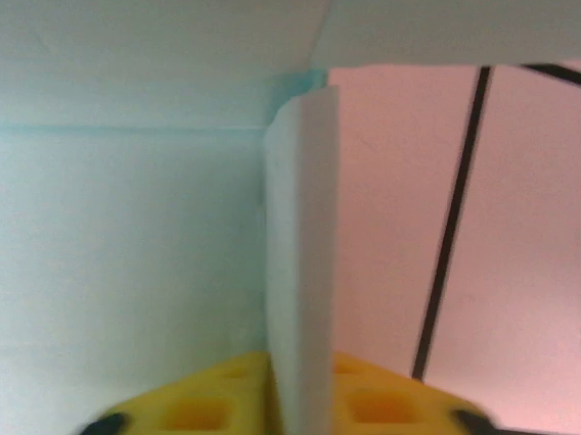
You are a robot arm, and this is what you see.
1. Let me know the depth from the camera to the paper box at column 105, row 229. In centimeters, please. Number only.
8.7
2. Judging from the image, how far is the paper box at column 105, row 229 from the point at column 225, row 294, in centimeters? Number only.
3.0
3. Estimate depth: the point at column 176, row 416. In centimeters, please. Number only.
6.9
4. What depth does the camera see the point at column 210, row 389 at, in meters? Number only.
0.071
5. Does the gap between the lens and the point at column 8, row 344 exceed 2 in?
yes
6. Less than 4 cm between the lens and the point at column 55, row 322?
no
